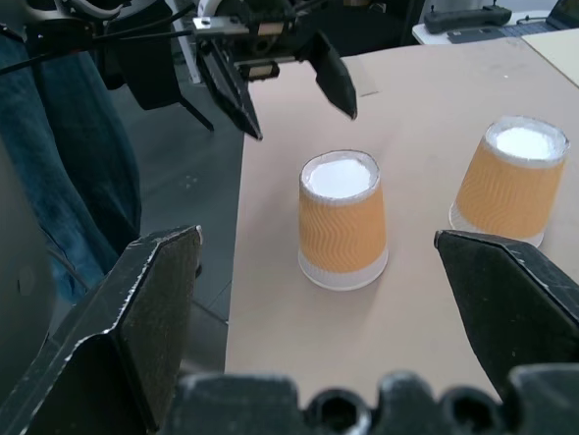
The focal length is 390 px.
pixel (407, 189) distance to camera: 36.2 cm
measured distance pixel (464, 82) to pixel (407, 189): 24.0 cm
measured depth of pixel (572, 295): 6.3 cm
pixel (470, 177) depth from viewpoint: 29.7 cm
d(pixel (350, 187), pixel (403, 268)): 9.2 cm
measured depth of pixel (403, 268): 30.2 cm
